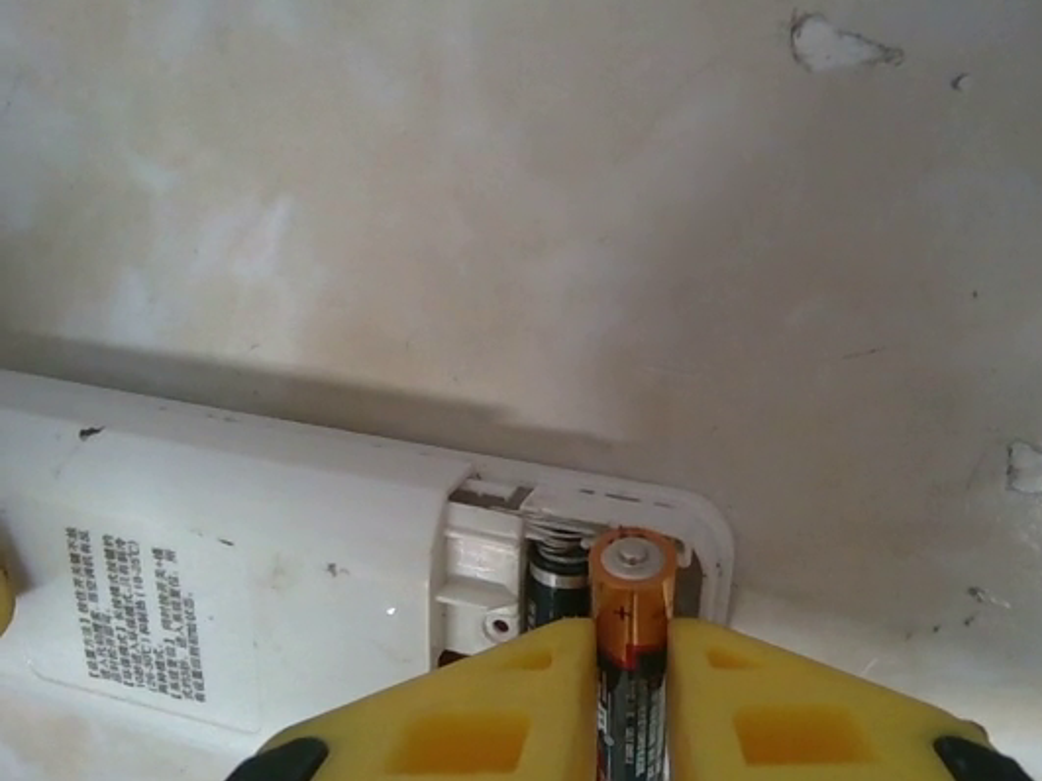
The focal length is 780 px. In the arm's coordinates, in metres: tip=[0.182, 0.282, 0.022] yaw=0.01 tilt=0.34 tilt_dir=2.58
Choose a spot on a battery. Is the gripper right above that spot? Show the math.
Battery: at (630, 562)
Spot straight below the gripper: (633, 657)
Offset right in the picture ≈ 0.000 m
Offset up in the picture ≈ 0.014 m
Picture right, in the arm's axes = (cos(yaw), sin(yaw)) = (cos(0.01), sin(0.01)) = (1.000, 0.010)
Picture up, in the arm's axes = (-sin(yaw), cos(yaw)) = (-0.010, 1.000)
Move = offset right × picture right + offset up × picture up = 0.000 × (1.000, 0.010) + 0.014 × (-0.010, 1.000) = (0.000, 0.014) m
New position = tip + move = (0.182, 0.282) + (0.000, 0.014) = (0.182, 0.296) m
Distance to move = √(0.000² + 0.014²) = 0.014 m
Lined up (within 0.02 m)? 0.014 < 0.02, so yes
